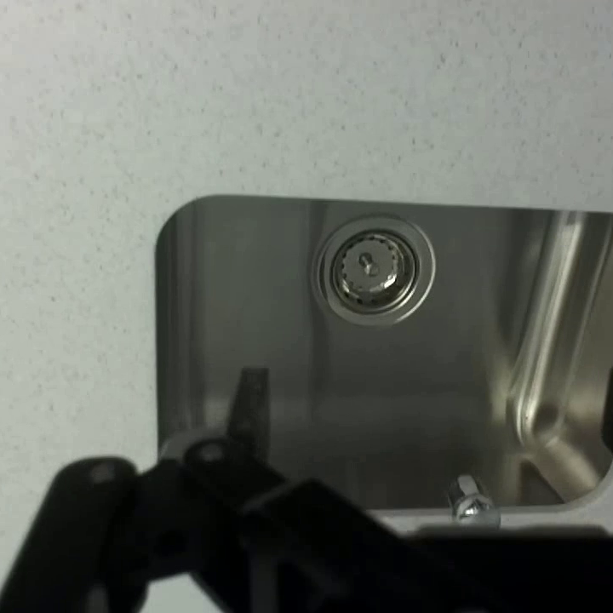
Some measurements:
What's the minimum gripper opening that fits around the drain seen at (374, 273)? About 0.113 meters
Guess how far the drain seen at (374, 273) is from the lens. About 0.619 meters
